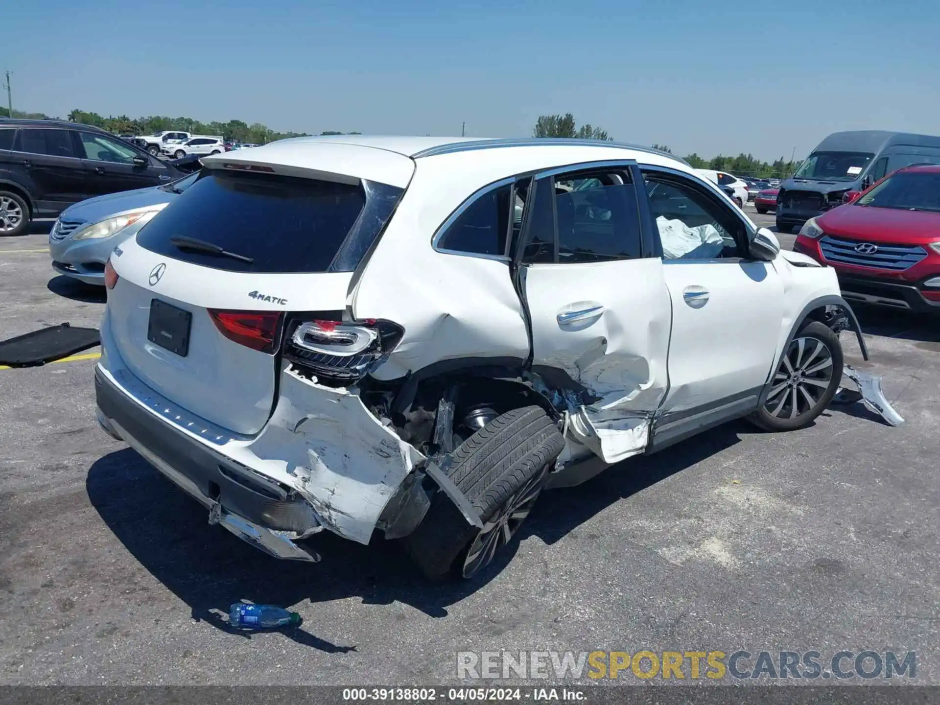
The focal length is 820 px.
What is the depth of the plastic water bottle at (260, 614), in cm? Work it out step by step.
Edge pixels: (228, 615), (301, 618)
Actual span ≈ 27.3 cm
Apparent span = √((301 - 228)² + (618 - 615)²) = 73 px
Distance from the camera = focal length × actual span / apparent span = 820 × 27.3 / 73 = 306.7 cm
